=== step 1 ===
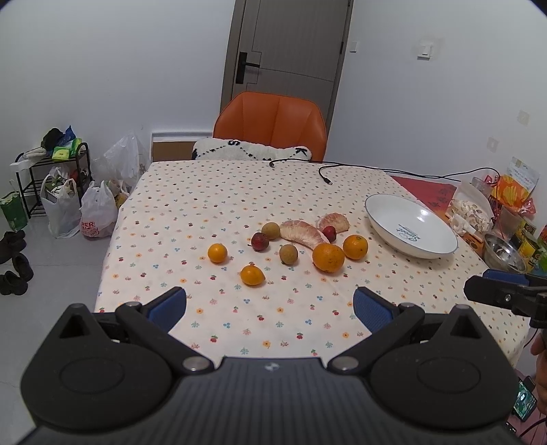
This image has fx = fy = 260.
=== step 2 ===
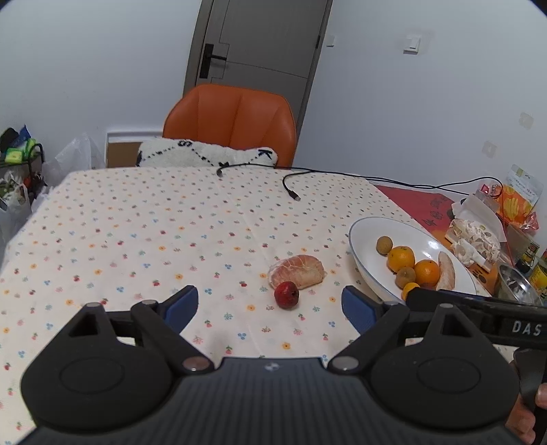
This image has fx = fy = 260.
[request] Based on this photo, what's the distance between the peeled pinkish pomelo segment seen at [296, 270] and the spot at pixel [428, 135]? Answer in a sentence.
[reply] Taking depth into account, the peeled pinkish pomelo segment seen at [296, 270] and the spot at pixel [428, 135] are 40.0 inches apart.
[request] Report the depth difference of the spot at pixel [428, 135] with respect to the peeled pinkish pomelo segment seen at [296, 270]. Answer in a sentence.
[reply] The additional distance from the camera to the spot at pixel [428, 135], beyond the peeled pinkish pomelo segment seen at [296, 270], is 24.9 inches.
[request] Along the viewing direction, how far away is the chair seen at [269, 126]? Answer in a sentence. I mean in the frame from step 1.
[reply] The distance from the camera to the chair seen at [269, 126] is 41.9 inches.
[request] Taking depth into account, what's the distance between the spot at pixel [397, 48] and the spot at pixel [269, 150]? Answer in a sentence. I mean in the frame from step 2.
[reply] The spot at pixel [397, 48] and the spot at pixel [269, 150] sit about 36.3 inches from each other.
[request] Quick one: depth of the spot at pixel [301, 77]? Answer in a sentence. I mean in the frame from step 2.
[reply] The z-distance from the camera to the spot at pixel [301, 77] is 63.3 inches.
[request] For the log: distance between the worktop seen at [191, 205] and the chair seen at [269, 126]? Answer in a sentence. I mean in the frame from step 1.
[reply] The 3D distance between the worktop seen at [191, 205] and the chair seen at [269, 126] comes to 29.9 inches.
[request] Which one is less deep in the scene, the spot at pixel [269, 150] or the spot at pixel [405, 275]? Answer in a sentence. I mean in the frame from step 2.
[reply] Of the spot at pixel [405, 275] and the spot at pixel [269, 150], the one nearer the lens is the spot at pixel [405, 275].
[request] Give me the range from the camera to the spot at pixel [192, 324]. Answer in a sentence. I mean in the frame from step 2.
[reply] The z-distance from the camera to the spot at pixel [192, 324] is 8.0 inches.
